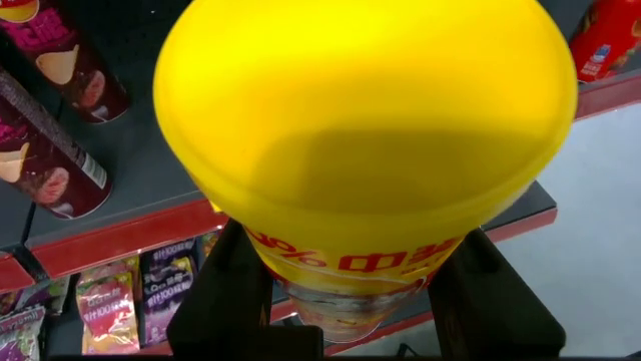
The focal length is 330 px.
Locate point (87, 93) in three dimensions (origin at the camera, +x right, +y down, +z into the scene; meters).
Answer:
(-0.284, -0.115, 0.395)

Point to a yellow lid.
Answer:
[367, 130]

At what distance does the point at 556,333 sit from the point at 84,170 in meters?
0.38

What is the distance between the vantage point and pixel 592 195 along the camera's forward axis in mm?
1352

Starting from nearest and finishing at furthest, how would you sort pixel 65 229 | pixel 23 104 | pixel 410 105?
pixel 410 105, pixel 23 104, pixel 65 229

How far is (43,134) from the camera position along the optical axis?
0.28 m

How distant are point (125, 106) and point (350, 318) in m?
0.47

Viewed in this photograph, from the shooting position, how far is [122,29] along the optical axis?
47.3cm

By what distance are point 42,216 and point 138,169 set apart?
0.11m

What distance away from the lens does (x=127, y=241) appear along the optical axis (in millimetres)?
341

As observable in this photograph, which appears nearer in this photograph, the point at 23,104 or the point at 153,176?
the point at 23,104

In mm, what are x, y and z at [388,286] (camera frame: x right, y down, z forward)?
(14, 20, 67)

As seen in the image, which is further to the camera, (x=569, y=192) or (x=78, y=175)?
(x=569, y=192)

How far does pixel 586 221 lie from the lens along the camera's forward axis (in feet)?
4.24

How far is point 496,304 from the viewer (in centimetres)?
7.0

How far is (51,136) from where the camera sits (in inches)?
11.39

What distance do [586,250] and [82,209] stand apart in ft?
5.07

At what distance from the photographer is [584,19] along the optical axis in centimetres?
39.2
